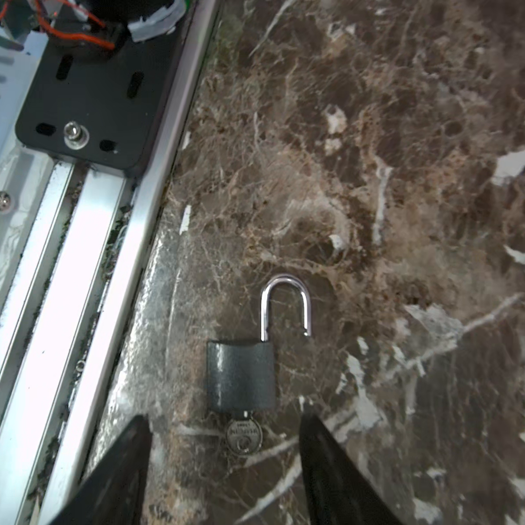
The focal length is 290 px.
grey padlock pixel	241,377
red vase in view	No.
